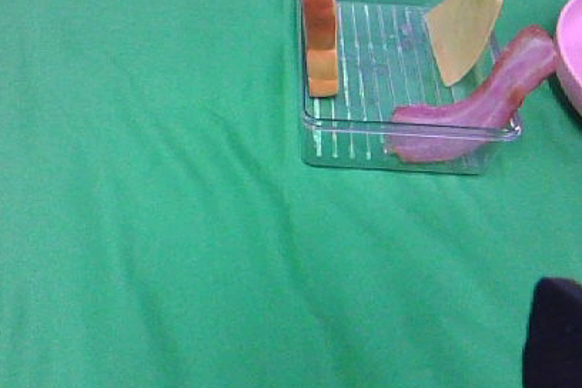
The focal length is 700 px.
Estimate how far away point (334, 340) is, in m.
0.39
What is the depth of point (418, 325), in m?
0.39
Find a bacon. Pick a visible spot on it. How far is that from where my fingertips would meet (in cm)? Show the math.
Where the fingertips would meet: at (240, 331), depth ≈ 12.1 cm
Bacon: at (527, 60), depth ≈ 43.0 cm
Forward = object depth - fingertip depth = 43.0 - 12.1 = 30.9 cm
Right of the fingertips ≈ 17.4 cm
Down from the fingertips ≈ -8.4 cm
Straight-line distance = sqrt(forward^2 + right^2 + down^2) = sqrt(30.9^2 + 17.4^2 + (-8.4)^2) = 36.4 cm
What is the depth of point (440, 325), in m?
0.40
